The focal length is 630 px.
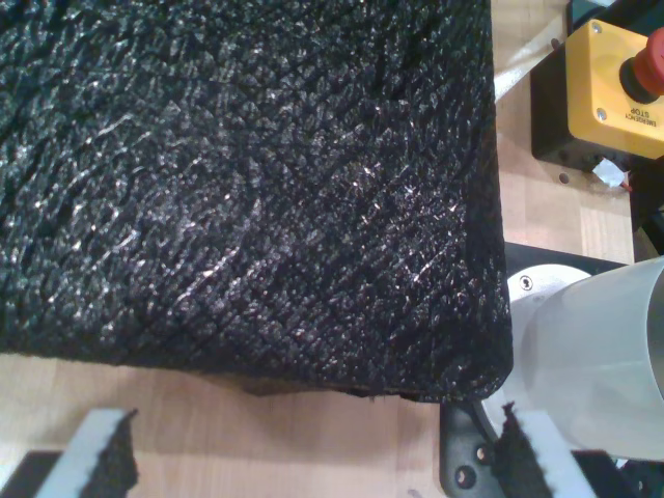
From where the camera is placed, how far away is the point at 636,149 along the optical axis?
0.379 metres

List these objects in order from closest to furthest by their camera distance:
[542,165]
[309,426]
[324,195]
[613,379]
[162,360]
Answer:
1. [162,360]
2. [324,195]
3. [613,379]
4. [309,426]
5. [542,165]

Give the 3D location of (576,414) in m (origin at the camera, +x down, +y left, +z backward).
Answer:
(0.076, -0.115, -0.302)

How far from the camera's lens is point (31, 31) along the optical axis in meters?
0.223

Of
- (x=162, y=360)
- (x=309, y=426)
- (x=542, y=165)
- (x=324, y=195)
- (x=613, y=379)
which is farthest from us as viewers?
(x=542, y=165)

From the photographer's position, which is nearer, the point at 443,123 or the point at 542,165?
the point at 443,123

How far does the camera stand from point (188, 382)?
301 millimetres

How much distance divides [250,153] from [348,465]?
0.169 m

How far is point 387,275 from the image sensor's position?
24.0 cm

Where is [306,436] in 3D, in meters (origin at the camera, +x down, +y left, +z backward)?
(0.090, 0.013, -0.313)

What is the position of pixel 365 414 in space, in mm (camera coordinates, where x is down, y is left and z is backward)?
(83, -17, -327)

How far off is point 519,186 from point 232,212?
23.1 centimetres

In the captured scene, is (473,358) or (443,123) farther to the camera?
(443,123)

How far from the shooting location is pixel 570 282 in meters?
0.370

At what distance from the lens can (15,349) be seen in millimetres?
199

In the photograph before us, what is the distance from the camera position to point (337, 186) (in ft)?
0.803

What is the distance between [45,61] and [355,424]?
0.707 feet

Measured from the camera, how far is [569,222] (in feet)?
1.323

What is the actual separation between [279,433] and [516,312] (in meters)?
0.145

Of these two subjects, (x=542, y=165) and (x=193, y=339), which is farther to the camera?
(x=542, y=165)

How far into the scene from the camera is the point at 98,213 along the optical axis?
0.210 meters

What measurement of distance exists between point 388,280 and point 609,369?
109 mm

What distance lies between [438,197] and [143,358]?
0.131m
